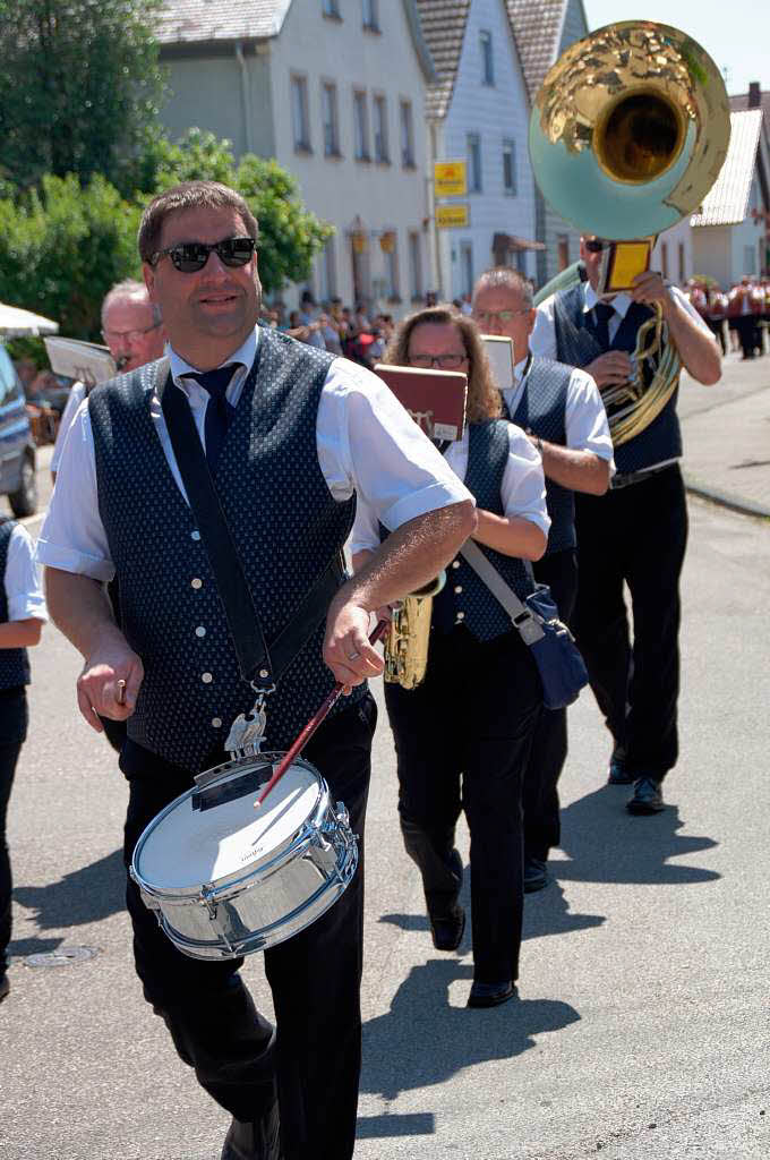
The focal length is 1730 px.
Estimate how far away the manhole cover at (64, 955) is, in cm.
537.5
